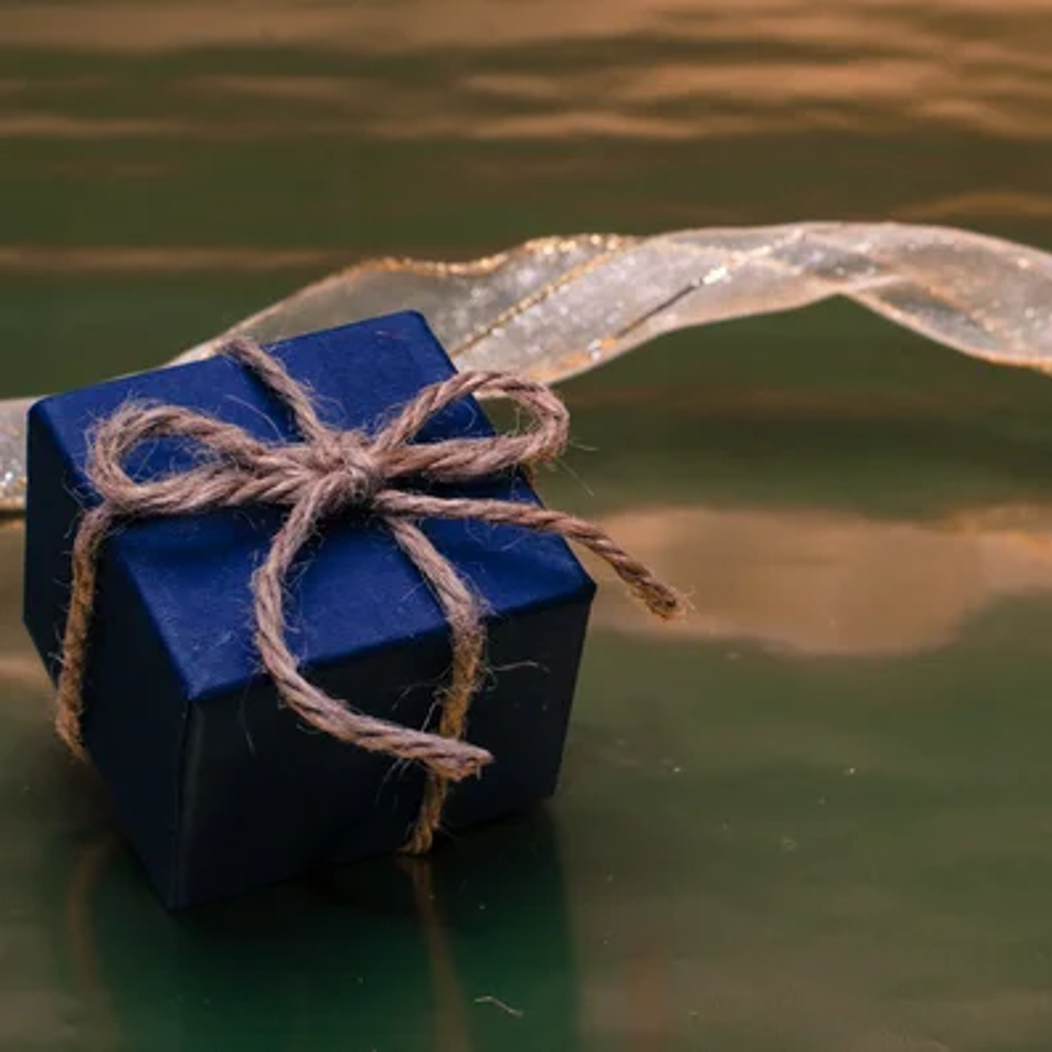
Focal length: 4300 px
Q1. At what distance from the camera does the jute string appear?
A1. about 49.3 centimeters

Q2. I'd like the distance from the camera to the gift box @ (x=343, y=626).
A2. about 48.8 centimeters

